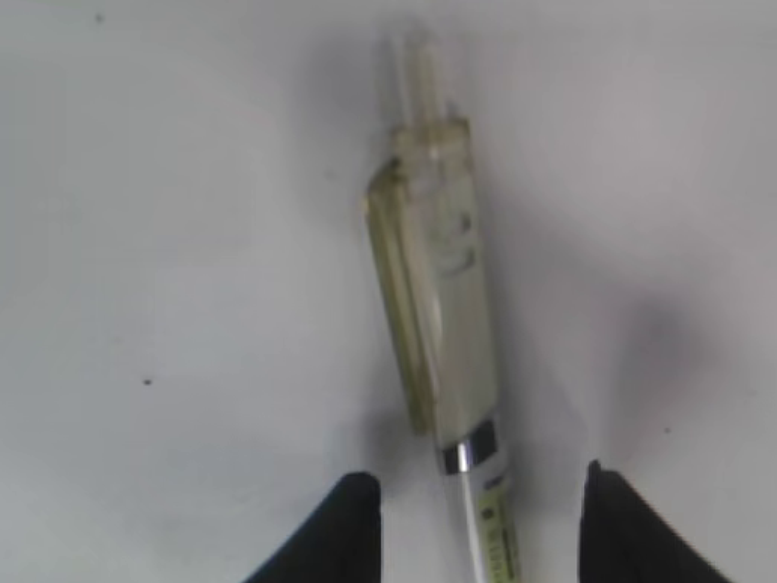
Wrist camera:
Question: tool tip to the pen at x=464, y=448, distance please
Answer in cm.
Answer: 1.6 cm

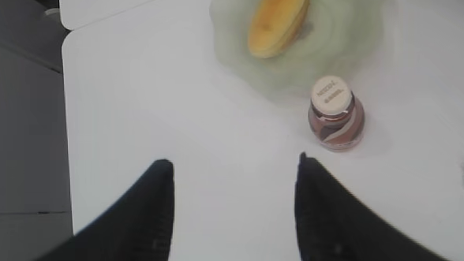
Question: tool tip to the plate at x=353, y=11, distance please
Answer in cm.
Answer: 42.7 cm

